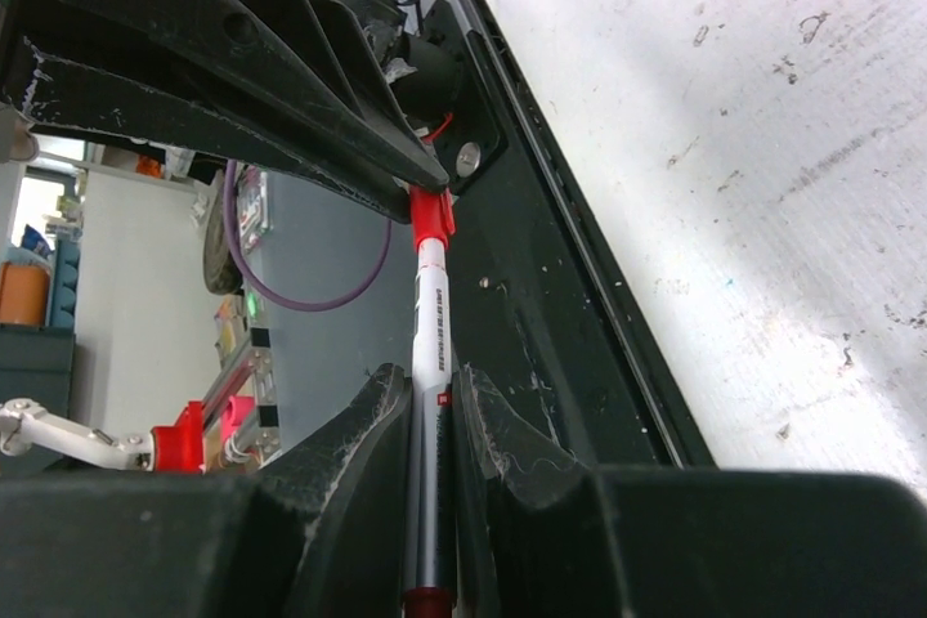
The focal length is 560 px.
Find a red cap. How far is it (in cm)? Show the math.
Location: (429, 205)
Edges: (411, 218), (452, 214)
Size in the image = sqrt((452 - 411)^2 + (218 - 214)^2) = 41 px
True size: about 1.4 cm
Distance from the camera = focal length * true size / size in the image = 560 * 1.4 / 41 = 19.1 cm
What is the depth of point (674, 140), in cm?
32.3
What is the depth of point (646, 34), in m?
0.346
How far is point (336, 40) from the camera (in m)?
0.202
